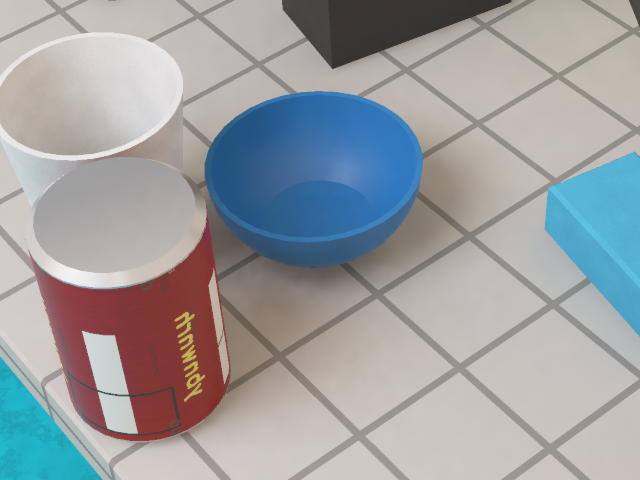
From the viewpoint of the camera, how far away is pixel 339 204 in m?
0.749

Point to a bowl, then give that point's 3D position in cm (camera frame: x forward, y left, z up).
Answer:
[314,177], at (76.1, 0.3, 3.2)

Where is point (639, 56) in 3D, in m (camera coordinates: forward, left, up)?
(0.822, -0.176, 0.101)

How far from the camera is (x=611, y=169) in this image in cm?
71.5

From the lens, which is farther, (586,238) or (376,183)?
(376,183)

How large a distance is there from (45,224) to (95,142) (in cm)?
13.4

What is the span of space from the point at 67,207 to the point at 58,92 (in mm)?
114

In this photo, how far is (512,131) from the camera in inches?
30.92

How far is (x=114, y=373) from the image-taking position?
0.619 m

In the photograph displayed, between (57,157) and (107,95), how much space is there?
84 mm

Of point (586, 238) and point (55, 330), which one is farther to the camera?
point (586, 238)

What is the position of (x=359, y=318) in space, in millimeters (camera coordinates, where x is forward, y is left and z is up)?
(702, -19, -37)

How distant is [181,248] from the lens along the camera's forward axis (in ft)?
1.932

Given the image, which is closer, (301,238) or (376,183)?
(301,238)

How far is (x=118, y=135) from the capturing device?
726 millimetres

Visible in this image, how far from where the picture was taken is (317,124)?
2.483 feet

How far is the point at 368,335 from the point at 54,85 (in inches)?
7.42

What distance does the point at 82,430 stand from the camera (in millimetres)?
667
